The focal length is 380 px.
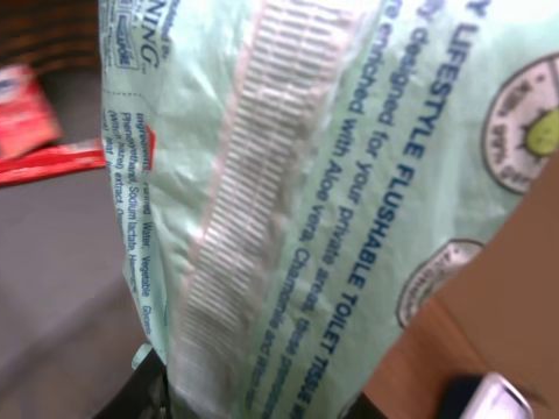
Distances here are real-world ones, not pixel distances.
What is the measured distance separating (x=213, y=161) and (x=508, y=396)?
0.642m

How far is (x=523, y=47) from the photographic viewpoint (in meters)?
0.049

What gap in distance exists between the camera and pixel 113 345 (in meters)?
0.348

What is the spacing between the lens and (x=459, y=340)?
66.3 centimetres

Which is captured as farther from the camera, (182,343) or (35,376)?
(35,376)

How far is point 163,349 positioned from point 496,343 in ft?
2.346

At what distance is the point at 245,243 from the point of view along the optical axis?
0.208ft

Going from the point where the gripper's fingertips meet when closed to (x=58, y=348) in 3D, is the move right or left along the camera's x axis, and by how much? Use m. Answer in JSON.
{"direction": "left", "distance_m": 0.189}

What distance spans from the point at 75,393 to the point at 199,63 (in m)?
0.363

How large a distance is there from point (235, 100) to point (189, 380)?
5.2cm

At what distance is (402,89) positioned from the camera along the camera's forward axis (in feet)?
0.173

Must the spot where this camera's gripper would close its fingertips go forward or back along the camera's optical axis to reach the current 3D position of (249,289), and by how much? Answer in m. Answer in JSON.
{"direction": "back", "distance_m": 0.031}

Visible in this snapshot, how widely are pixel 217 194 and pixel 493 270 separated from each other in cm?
60.7

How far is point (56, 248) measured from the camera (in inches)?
13.49

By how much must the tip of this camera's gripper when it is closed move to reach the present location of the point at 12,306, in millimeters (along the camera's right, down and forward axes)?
(-226, 52, 216)

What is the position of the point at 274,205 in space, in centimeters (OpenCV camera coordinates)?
(-0.1, -0.1, 6.1)

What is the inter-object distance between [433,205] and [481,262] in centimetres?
59.7

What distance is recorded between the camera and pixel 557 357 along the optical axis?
1.940 feet

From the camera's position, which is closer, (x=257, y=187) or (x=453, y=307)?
(x=257, y=187)

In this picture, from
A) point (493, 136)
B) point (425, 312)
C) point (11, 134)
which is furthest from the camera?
point (425, 312)

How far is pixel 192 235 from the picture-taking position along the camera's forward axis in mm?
65

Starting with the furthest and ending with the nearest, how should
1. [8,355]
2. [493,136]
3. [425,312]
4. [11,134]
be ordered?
[425,312] > [11,134] > [8,355] > [493,136]

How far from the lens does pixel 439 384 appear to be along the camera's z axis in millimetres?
608

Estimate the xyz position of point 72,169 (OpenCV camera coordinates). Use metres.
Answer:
(-0.211, -0.041, 0.367)

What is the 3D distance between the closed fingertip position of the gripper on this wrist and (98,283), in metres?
0.310

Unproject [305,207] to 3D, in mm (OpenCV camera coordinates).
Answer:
(4, 0, 59)

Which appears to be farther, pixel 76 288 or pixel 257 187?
pixel 76 288
